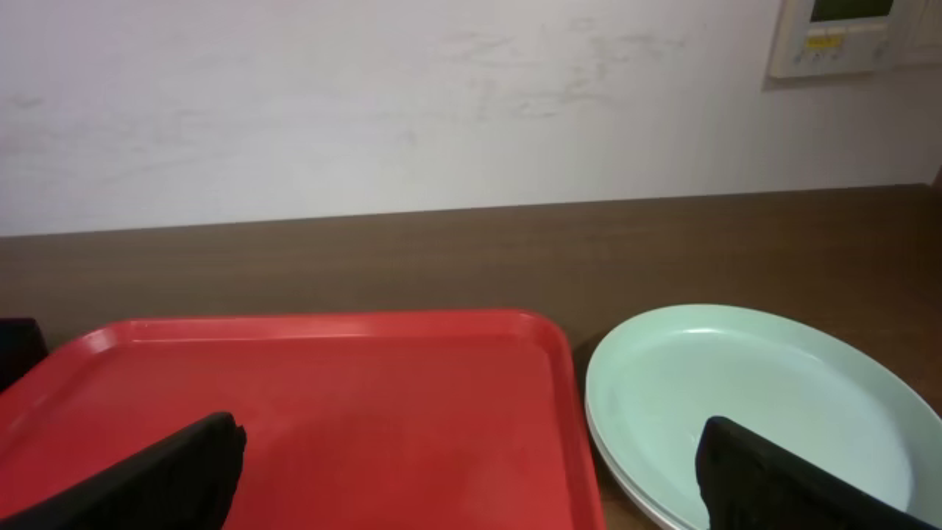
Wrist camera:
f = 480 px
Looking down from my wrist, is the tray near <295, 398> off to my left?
Yes

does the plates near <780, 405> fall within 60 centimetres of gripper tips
Yes

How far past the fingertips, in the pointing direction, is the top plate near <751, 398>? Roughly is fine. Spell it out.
Seventeen centimetres

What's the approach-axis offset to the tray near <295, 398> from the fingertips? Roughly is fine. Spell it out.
Twenty centimetres

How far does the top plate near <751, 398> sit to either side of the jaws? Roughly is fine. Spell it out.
Right: eighteen centimetres

